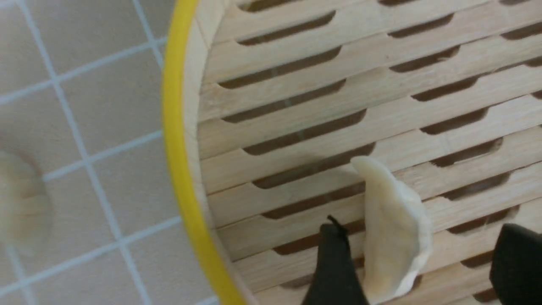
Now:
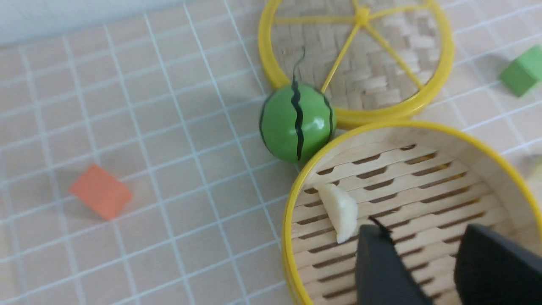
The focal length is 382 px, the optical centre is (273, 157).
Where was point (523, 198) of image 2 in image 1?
out of view
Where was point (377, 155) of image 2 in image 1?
out of view
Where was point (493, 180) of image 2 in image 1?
out of view
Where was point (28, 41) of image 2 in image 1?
out of view
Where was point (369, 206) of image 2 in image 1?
[384, 52]
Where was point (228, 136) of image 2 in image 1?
out of view
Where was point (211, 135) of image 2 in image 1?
out of view
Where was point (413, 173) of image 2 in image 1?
out of view
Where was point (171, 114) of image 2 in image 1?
out of view
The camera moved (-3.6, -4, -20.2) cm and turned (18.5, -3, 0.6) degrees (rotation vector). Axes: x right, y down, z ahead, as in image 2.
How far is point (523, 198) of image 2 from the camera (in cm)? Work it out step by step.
In image 1: out of view, so can't triangulate
Depth ≈ 34.8 cm
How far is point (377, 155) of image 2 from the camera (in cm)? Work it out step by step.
In image 1: out of view, so can't triangulate
Depth ≈ 39.3 cm
